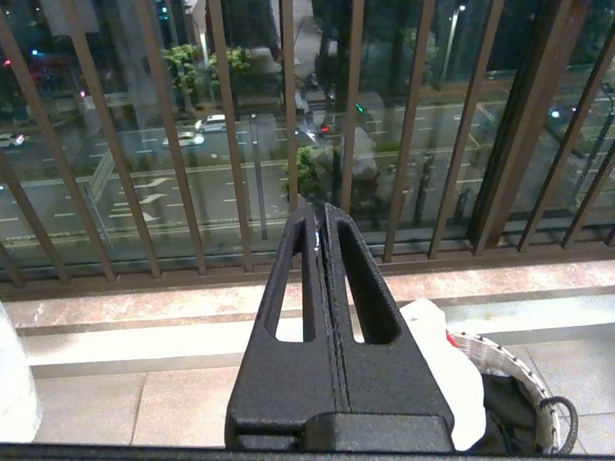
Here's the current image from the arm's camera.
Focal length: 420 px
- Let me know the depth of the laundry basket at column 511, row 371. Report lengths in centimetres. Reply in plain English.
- The laundry basket at column 511, row 371 is at a depth of 88 centimeters.
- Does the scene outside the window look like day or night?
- night
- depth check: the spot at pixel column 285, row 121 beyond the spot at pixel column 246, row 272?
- no
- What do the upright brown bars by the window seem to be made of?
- metal
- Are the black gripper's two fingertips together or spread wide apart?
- together
